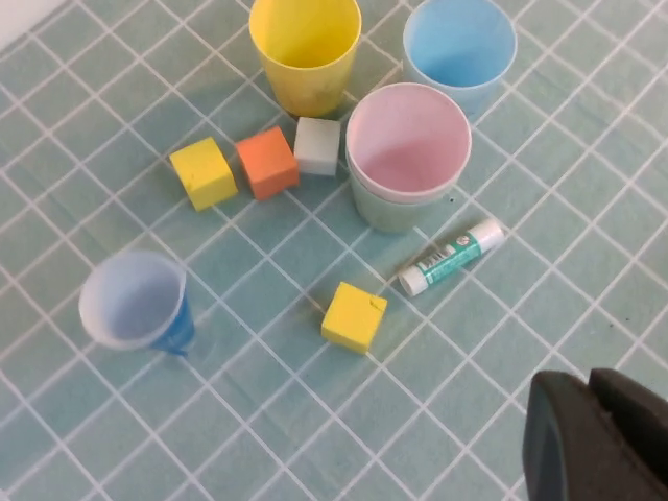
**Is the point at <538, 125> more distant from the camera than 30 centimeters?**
Yep.

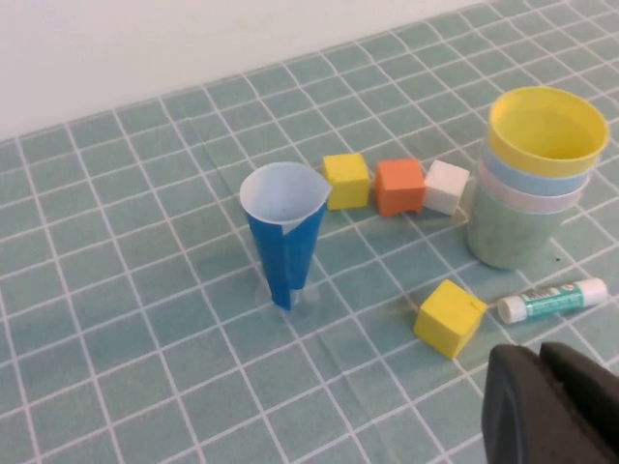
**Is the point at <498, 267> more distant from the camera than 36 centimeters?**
Yep.

